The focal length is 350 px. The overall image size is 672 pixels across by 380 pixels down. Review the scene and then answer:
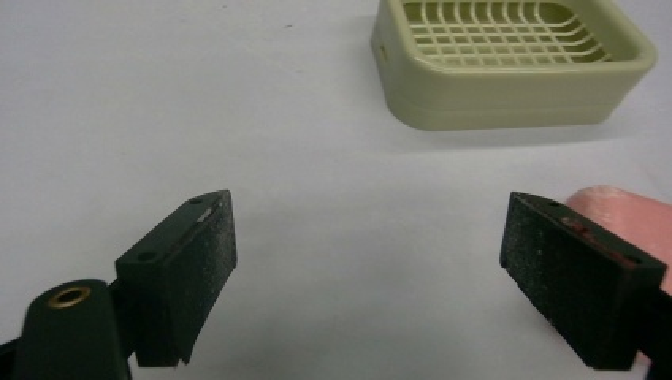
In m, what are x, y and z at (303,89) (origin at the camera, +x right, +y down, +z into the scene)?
(-0.017, -0.052, 0.178)

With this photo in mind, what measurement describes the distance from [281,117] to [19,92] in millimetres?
126

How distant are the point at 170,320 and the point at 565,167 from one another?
17.4cm

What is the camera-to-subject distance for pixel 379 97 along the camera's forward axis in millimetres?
179

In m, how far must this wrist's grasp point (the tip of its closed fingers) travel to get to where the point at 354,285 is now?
0.030

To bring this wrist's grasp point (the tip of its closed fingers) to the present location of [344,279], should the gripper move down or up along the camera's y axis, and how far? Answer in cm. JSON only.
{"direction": "down", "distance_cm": 2.5}

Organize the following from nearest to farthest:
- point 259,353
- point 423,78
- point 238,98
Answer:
point 259,353
point 423,78
point 238,98

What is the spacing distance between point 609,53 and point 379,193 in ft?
0.466

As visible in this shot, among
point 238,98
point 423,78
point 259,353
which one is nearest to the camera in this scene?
point 259,353

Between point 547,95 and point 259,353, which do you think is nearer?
point 259,353

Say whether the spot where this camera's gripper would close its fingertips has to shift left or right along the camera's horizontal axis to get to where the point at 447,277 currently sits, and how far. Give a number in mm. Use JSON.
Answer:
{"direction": "right", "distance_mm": 32}

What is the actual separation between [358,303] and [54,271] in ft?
0.357

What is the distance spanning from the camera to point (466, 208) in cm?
14.6

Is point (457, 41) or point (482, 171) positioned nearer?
point (482, 171)

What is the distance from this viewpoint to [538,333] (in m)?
0.121

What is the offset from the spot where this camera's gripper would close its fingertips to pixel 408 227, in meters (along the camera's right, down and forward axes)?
(0.020, 0.008, 0.026)

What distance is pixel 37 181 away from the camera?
0.460 ft

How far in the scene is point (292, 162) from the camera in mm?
153

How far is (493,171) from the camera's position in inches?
6.20

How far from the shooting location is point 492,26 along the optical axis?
0.625 ft

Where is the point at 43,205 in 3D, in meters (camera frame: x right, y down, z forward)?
(-0.116, 0.006, 0.135)

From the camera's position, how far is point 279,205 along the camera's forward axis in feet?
0.464

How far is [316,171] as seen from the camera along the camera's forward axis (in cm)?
15.1

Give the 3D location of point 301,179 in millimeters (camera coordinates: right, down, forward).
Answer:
(-15, -5, 149)

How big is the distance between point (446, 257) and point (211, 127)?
119 mm

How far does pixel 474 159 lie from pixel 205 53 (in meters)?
0.153

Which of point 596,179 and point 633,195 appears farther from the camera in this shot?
point 596,179
